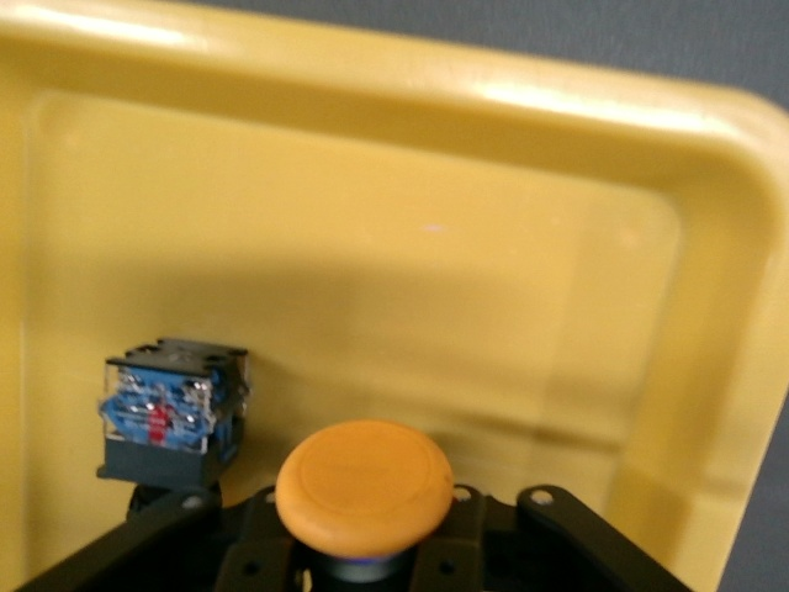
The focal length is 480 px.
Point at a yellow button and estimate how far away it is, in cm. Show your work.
Pixel: (364, 485)
Edge pixels: (275, 489), (453, 489)
Apparent span = 453 - 275 = 178 px
Real span ≈ 4.1 cm
Distance = focal length * real span / apparent span = 480 * 4.1 / 178 = 11.1 cm
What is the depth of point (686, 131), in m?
0.121
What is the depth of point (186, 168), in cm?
15.9
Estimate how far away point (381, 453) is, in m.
0.116
